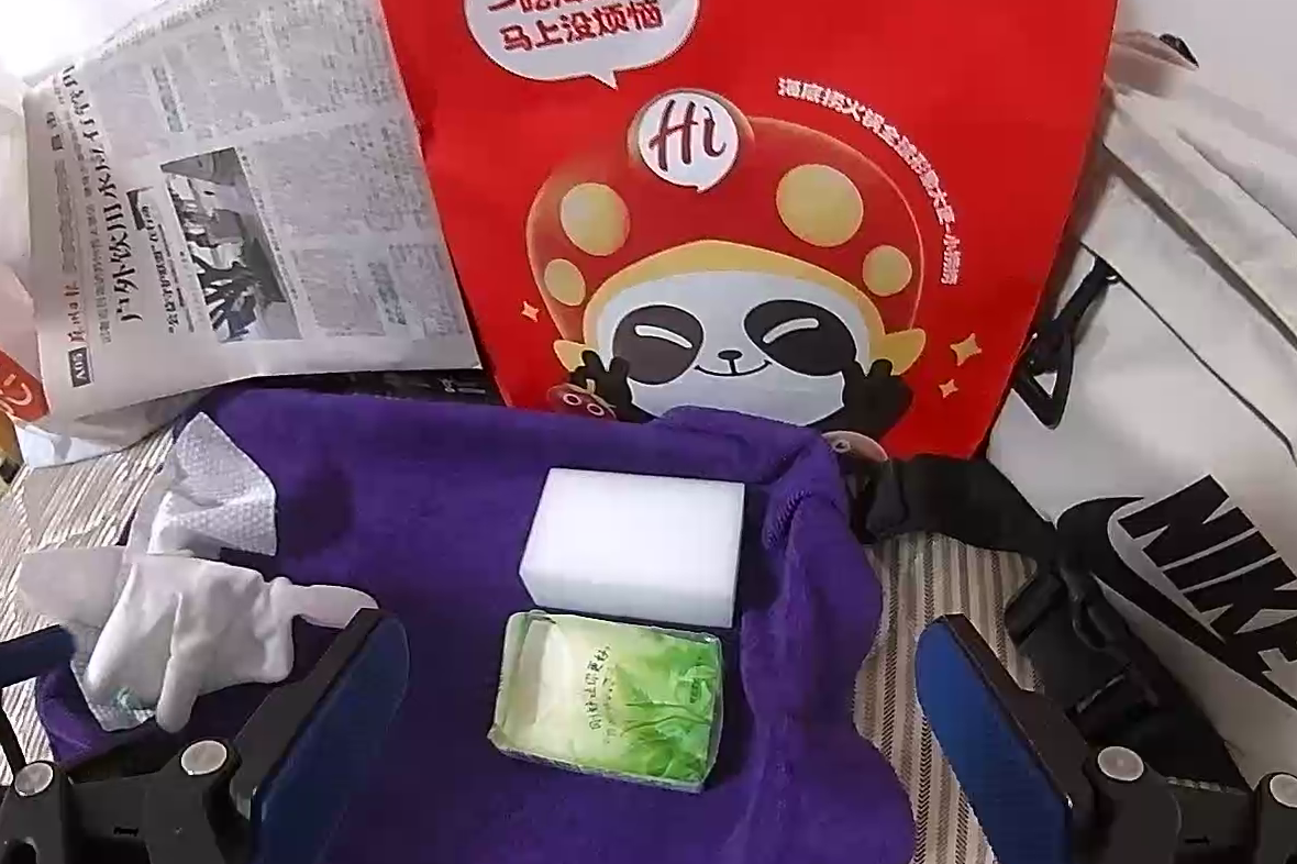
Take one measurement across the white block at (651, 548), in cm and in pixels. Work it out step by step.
Physical size ≈ 8.0 cm
Opposite edges: (528, 536), (738, 557)
Apparent size = √((738 - 528)² + (557 - 536)²) = 211 px
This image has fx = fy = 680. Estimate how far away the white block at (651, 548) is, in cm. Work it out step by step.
Distance = focal length × physical size / apparent size = 680 × 8.0 / 211 = 25.8 cm
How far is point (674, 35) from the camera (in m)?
0.178
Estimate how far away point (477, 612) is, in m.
0.267
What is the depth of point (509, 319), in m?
0.277
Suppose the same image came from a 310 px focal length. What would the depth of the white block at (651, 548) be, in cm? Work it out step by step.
Distance = focal length × physical size / apparent size = 310 × 8.0 / 211 = 11.8 cm
